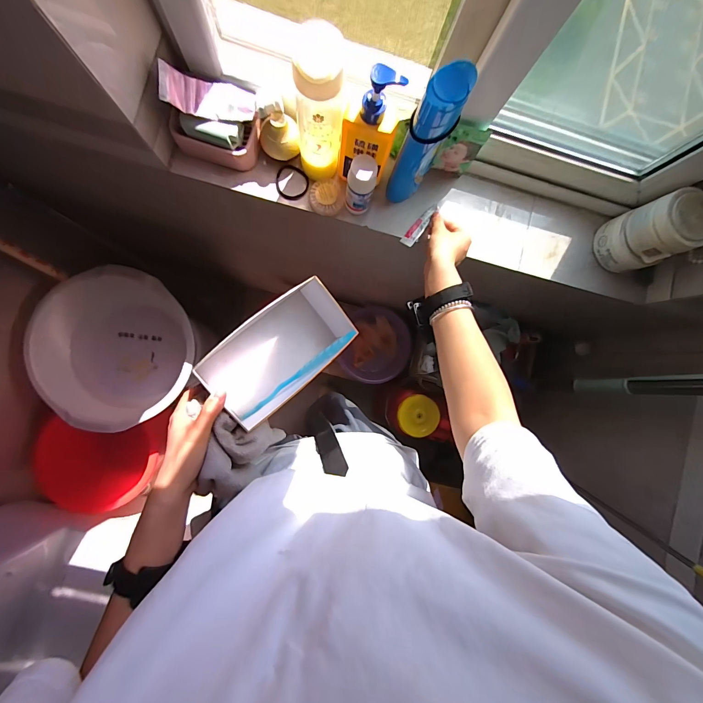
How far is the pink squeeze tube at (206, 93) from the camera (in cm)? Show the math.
Opposite edges: (158, 81), (255, 115)
True size ~ 14.2 cm
Size in pixels = sqrt((255 - 158)**2 + (115 - 81)**2) = 103 px
Focal length ~ 330 px
Distance from the camera = focal length * true size / size in pixels = 330 * 14.2 / 103 = 45.5 cm
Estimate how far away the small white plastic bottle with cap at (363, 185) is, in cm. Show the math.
Opposite edges: (368, 155), (352, 214)
True size ~ 9.2 cm
Size in pixels = sqrt((368 - 352)**2 + (214 - 155)**2) = 61 px
Distance from the camera = focal length * true size / size in pixels = 330 * 9.2 / 61 = 49.8 cm
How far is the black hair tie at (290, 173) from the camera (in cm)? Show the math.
Opposite edges: (290, 163), (290, 201)
True size ~ 6.1 cm
Size in pixels = 201 - 163 = 38 px
Distance from the camera = focal length * true size / size in pixels = 330 * 6.1 / 38 = 53.0 cm
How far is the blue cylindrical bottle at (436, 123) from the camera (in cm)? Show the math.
Opposite edges: (462, 60), (395, 203)
True size ~ 21.1 cm
Size in pixels = sqrt((462 - 395)**2 + (203 - 60)**2) = 158 px
Distance from the camera = focal length * true size / size in pixels = 330 * 21.1 / 158 = 44.1 cm
